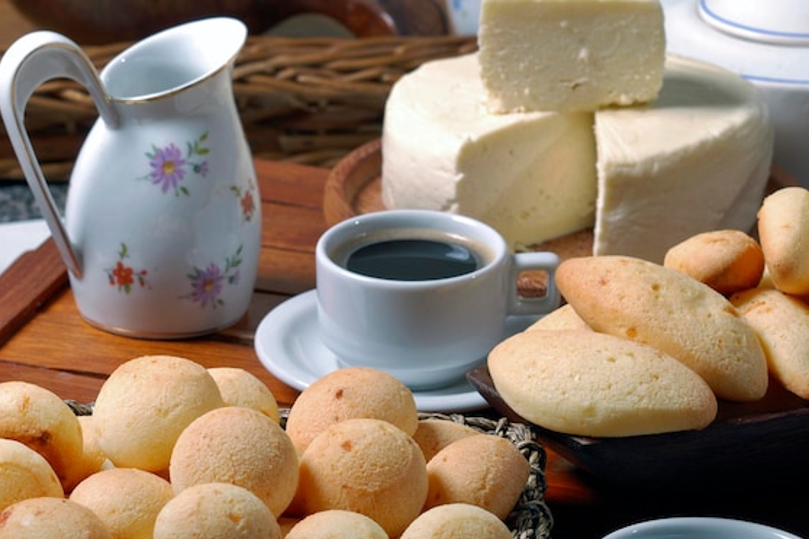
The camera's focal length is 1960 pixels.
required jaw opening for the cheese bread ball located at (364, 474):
0.04 m
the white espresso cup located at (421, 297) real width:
0.07 m
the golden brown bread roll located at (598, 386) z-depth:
0.63 m
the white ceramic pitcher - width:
0.12 m
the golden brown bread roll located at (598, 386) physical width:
0.03 m
